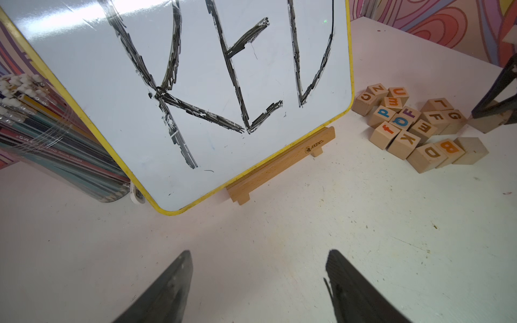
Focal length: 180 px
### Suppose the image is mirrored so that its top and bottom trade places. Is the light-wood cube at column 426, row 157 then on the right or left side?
right

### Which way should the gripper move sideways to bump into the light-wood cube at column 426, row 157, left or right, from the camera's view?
right

